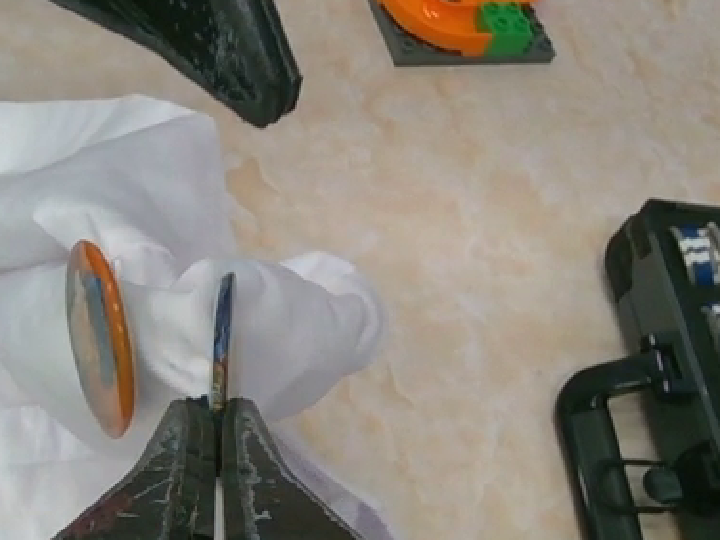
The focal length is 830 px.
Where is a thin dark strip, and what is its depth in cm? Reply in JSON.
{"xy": [221, 336], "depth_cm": 15.7}
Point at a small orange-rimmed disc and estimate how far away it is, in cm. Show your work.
Pixel: (102, 336)
Endpoints: (82, 241), (117, 435)
Size in pixels = sqrt((117 - 82)**2 + (435 - 241)**2) = 197 px
Physical size ~ 4.3 cm
Depth = focal length * physical size / size in pixels = 830 * 4.3 / 197 = 18.1 cm
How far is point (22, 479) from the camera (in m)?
0.382
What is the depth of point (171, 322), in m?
0.168
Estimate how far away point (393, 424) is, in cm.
43.8
